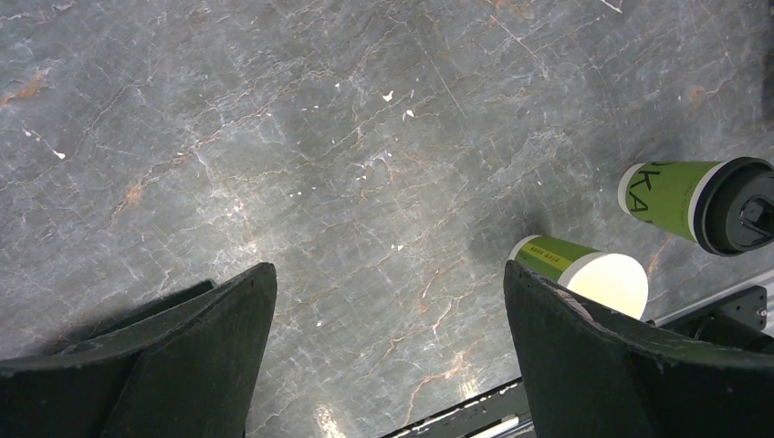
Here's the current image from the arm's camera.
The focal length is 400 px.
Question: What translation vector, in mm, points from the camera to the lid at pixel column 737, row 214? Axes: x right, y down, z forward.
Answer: [291, -5, 330]

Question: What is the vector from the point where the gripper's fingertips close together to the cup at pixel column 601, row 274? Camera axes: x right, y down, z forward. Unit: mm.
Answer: [173, 26, 175]

